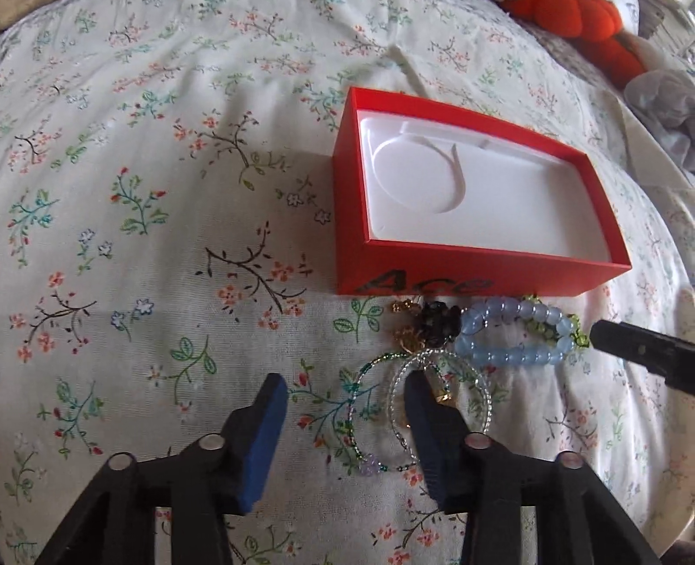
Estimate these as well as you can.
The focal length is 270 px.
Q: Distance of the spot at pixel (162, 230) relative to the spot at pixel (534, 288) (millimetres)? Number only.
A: 209
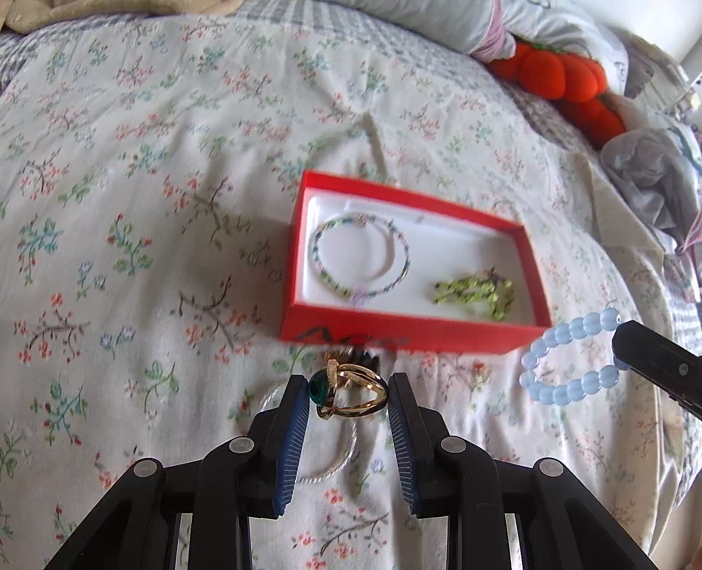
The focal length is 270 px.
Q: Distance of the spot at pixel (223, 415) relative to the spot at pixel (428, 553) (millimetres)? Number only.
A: 154
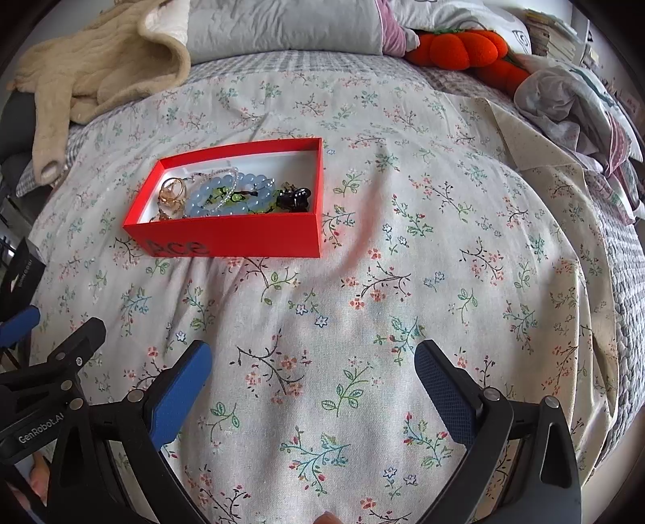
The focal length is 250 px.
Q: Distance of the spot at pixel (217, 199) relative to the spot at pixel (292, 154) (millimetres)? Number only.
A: 79
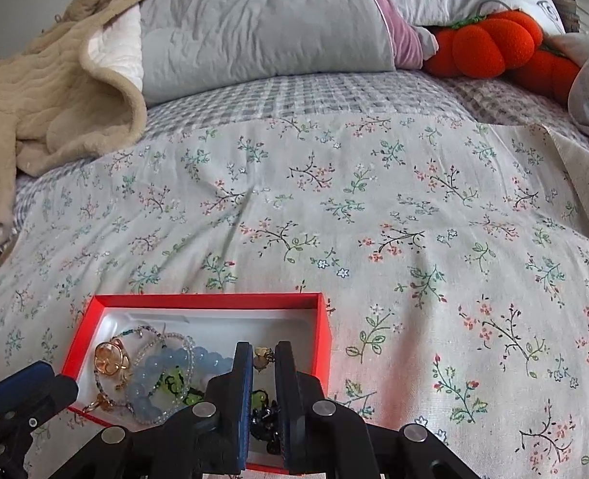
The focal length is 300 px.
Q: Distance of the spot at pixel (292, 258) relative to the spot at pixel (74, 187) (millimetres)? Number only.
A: 472
